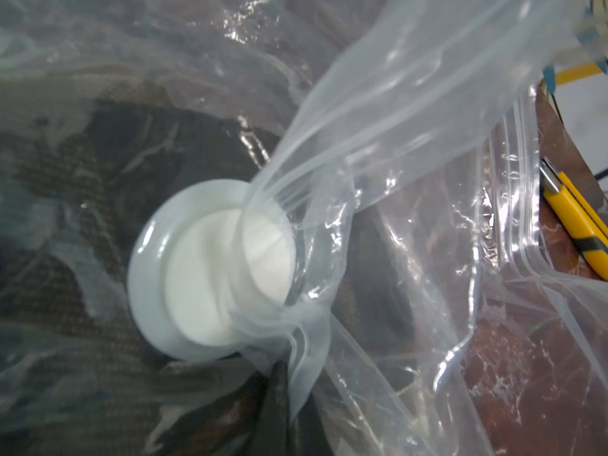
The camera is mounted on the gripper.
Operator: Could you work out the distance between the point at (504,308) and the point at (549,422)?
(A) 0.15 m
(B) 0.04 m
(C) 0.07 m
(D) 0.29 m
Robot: (C) 0.07 m
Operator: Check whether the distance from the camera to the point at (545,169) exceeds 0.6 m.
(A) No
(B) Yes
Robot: (A) No
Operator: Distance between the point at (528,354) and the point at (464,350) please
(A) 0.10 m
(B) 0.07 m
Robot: (B) 0.07 m
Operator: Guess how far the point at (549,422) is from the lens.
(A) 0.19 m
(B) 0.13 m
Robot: (A) 0.19 m
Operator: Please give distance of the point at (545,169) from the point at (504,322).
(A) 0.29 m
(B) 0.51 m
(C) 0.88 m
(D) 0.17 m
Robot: (D) 0.17 m
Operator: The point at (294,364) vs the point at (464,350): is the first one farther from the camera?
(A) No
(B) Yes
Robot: (A) No
